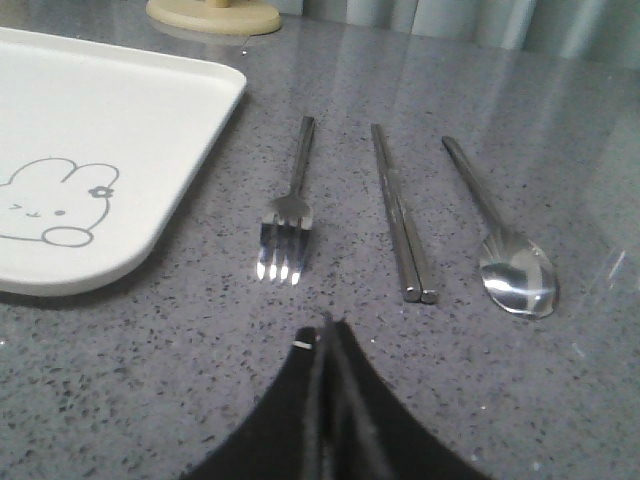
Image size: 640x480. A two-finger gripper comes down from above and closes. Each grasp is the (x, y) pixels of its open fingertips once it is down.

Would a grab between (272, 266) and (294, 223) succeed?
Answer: No

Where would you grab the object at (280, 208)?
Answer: [[238, 227], [332, 238]]

